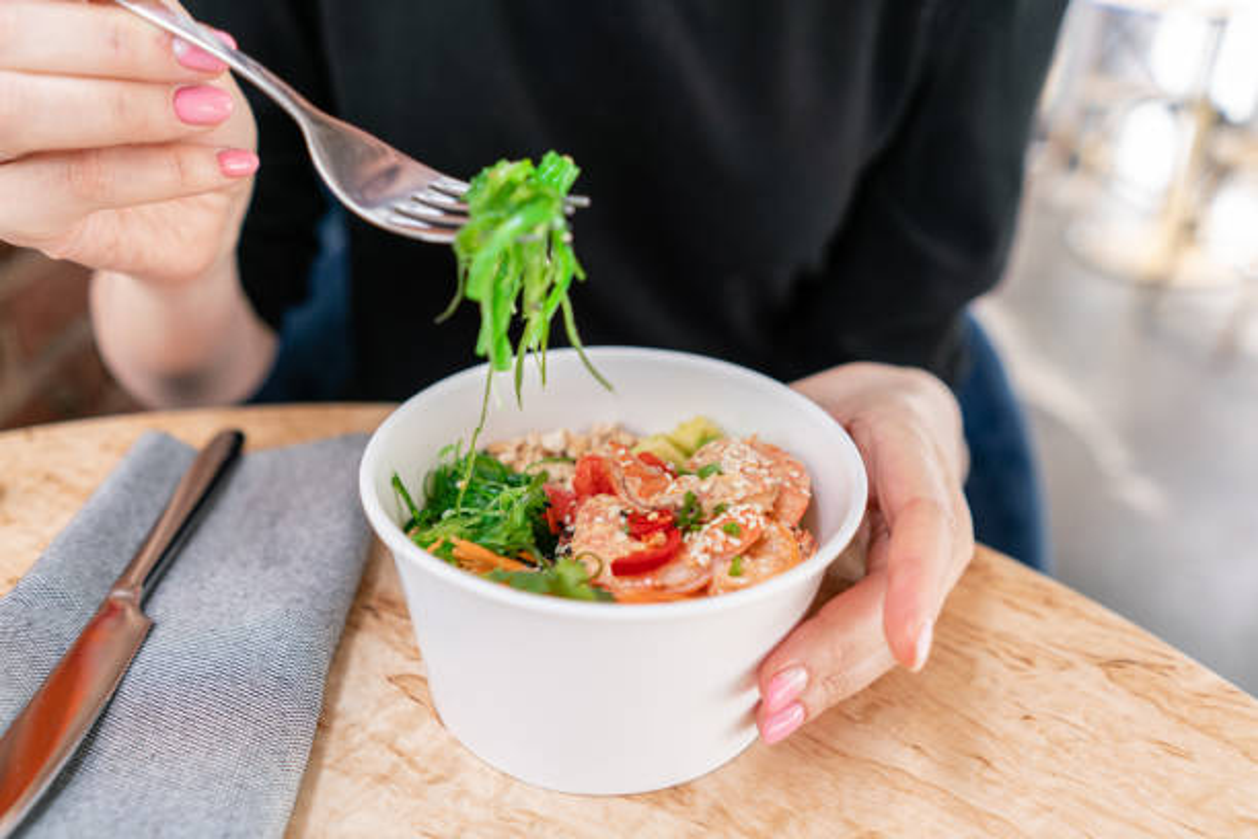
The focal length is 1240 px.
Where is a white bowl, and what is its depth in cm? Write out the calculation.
Pixel: (603, 652)
Edge pixels: (508, 772), (714, 360)
Apparent size = sqrt((714 - 508)^2 + (772 - 360)^2) = 461 px
Real size ≈ 13.1 cm
Distance = focal length * real size / apparent size = 1240 * 13.1 / 461 = 35.2 cm
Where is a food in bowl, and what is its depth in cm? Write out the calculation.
Pixel: (617, 513)
Edge pixels: (408, 508), (806, 508)
Apparent size = 806 - 408 = 398 px
Real size ≈ 12.4 cm
Distance = focal length * real size / apparent size = 1240 * 12.4 / 398 = 38.6 cm
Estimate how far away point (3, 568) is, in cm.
41.9
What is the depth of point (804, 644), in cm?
36.0
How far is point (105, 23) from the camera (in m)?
0.332
